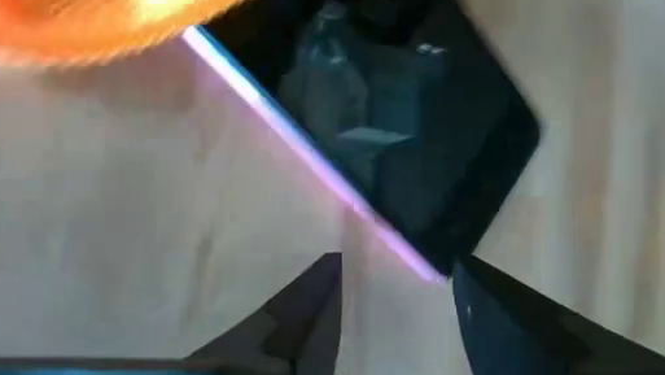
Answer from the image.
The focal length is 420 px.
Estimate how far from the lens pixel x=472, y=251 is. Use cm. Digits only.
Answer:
14.4
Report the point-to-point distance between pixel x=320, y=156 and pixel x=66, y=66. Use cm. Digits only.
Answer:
6.3
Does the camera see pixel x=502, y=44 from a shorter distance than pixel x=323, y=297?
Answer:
Nope.
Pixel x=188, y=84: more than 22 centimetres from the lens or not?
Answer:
Nope.
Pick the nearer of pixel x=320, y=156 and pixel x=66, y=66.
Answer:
pixel x=66, y=66
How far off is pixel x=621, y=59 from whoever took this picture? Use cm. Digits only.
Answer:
18.7
